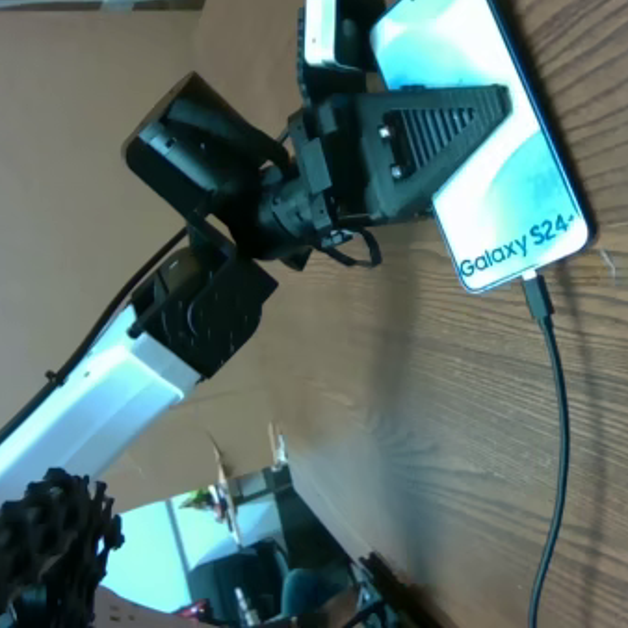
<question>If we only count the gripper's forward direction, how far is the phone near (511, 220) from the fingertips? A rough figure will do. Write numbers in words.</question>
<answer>two hundred four millimetres</answer>
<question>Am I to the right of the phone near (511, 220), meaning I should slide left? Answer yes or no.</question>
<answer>no</answer>
